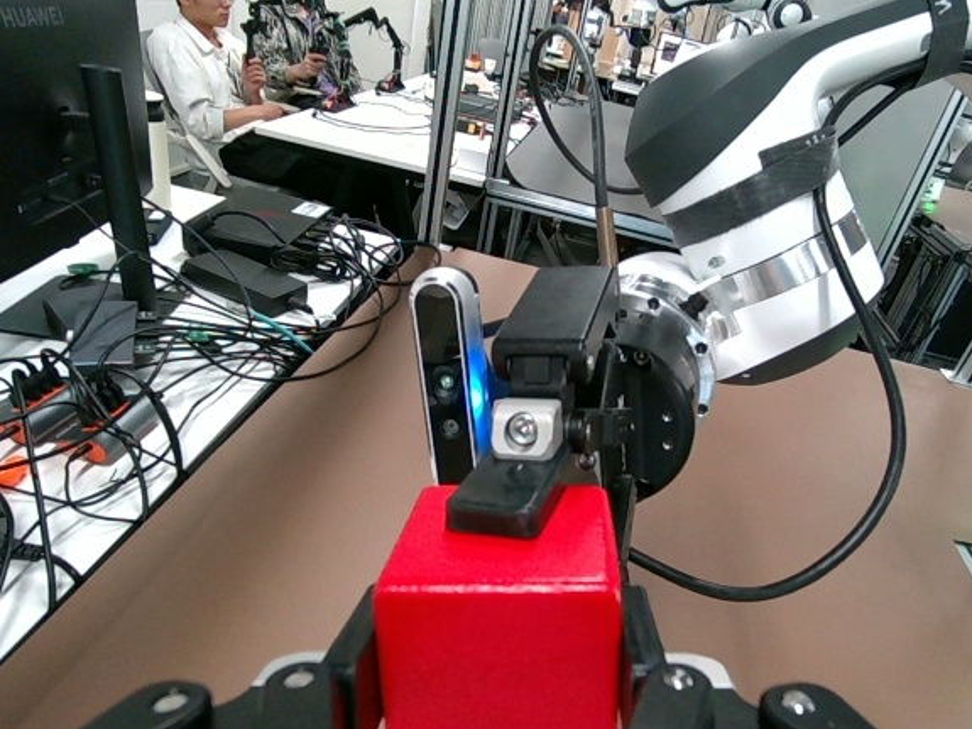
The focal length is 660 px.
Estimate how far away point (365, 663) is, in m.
0.130
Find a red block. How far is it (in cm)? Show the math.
Position in the image: (497, 628)
Edge pixels: (376, 629), (621, 629)
Apparent size = 621 - 376 = 245 px
True size ~ 4.8 cm
Depth = focal length * true size / apparent size = 660 * 4.8 / 245 = 12.9 cm
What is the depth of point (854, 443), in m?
1.081
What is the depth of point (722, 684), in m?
0.121
